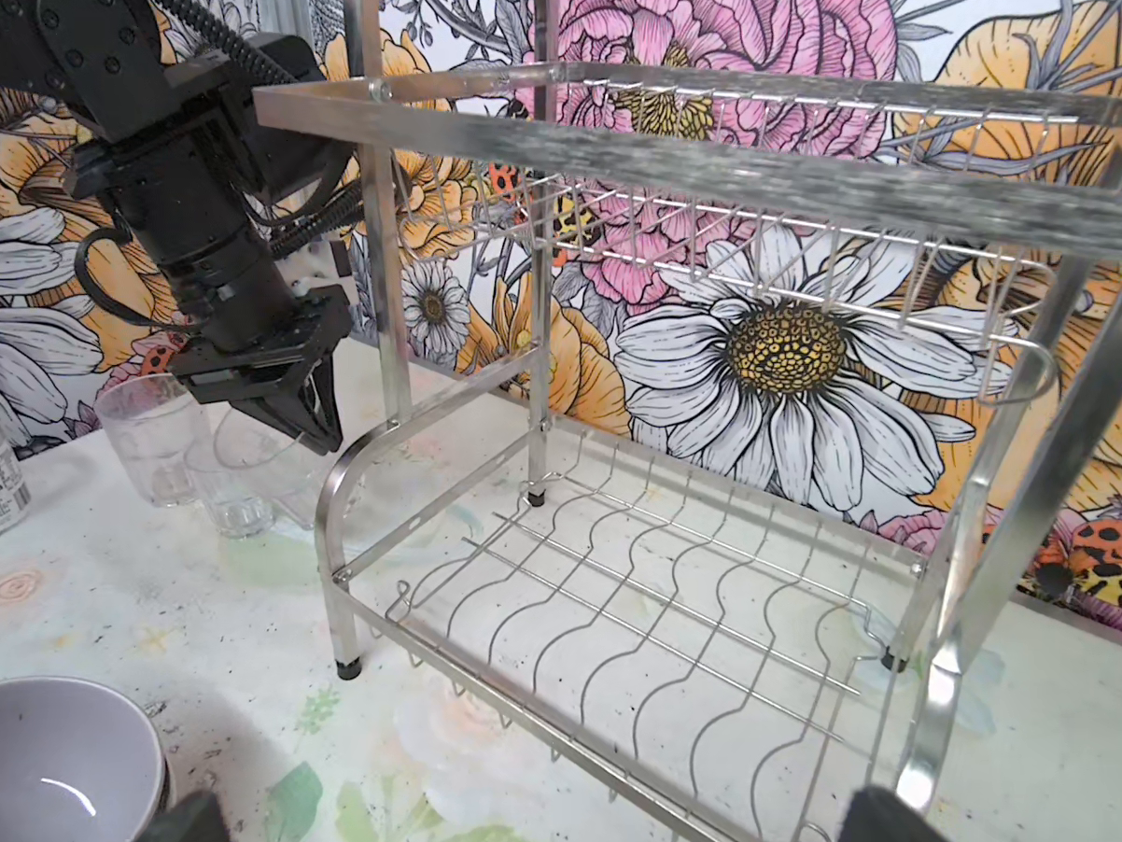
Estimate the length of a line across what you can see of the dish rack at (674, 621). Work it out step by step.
Actual span: about 33.4 cm
Edge pixels: (347, 10), (1120, 399)
Span in the image = sqrt((1120 - 347)^2 + (399 - 10)^2) = 865 px
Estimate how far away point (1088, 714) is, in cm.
42.5
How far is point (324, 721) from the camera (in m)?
0.402
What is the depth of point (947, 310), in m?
0.489
